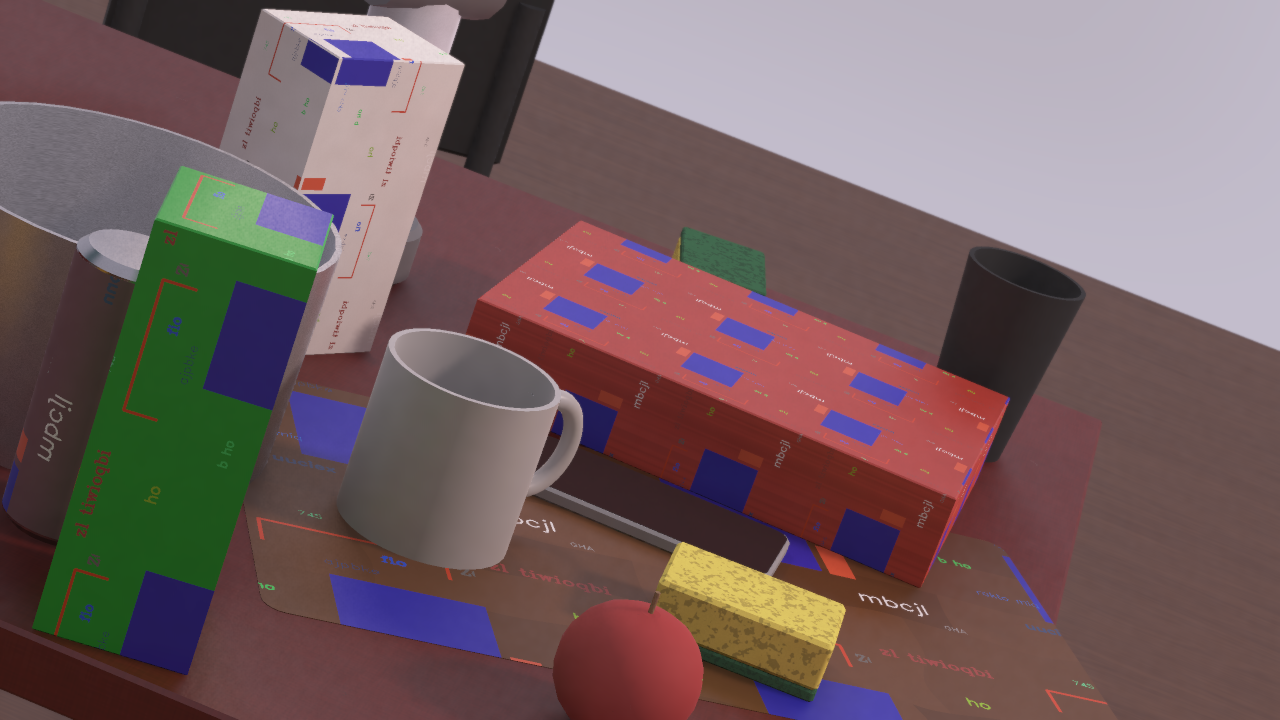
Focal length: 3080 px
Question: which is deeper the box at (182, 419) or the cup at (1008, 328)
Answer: Probably the cup.

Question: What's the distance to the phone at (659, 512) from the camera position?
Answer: It's 1.59 m away.

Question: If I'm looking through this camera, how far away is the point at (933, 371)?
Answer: It's roughly 1.81 m from the lens.

